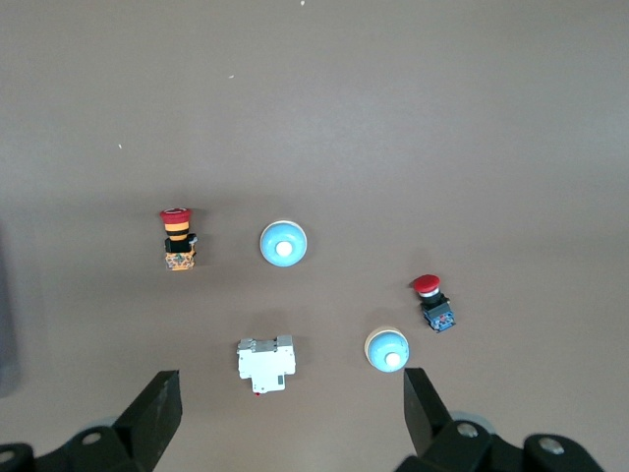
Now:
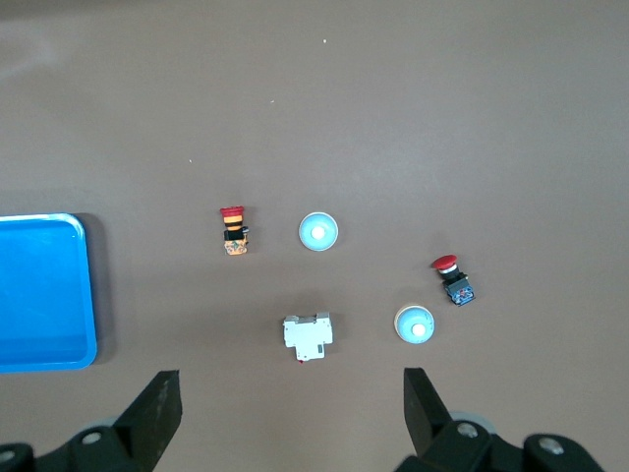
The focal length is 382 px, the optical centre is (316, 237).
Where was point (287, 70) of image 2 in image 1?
[252, 37]
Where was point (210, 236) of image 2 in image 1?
[147, 244]
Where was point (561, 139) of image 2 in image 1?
[561, 150]
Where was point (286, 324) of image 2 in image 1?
[241, 352]
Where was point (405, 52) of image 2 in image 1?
[400, 30]
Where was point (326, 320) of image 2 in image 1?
[289, 347]
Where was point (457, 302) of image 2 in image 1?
[436, 328]
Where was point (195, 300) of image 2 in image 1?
[126, 321]
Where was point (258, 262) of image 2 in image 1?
[208, 276]
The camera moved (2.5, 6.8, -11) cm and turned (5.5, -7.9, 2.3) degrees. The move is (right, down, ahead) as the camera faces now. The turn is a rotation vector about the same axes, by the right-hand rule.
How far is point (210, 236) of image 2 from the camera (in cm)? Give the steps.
Match in image 1: (147, 244)
Lens distortion: small
Without the rotation = (147, 244) rotated by (-5.5, 7.9, -2.3) degrees = (207, 285)
Shift in y = 285 - 236 = 49 px
Pixels from centre = 285 - 237 = 48 px
Depth = (focal length × move down - pixels from centre × move ahead) / shift = (382 × 6.8 - 48 × (-11)) / 49 = (2597.6 - (-528)) / 49 = 3125.6 / 49 = 63.8 cm
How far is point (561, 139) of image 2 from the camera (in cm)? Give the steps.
Match in image 1: (561, 150)
Lens distortion: small
Without the rotation = (561, 150) rotated by (-5.5, 7.9, -2.3) degrees = (634, 169)
Shift in x = 634 - 561 = 73 px
Pixels from centre = 634 - 316 = 318 px
Depth = (focal length × move right - pixels from centre × move ahead) / shift = (382 × 2.5 - 318 × (-11)) / 73 = (955 - (-3498)) / 73 = 4453 / 73 = 61.0 cm
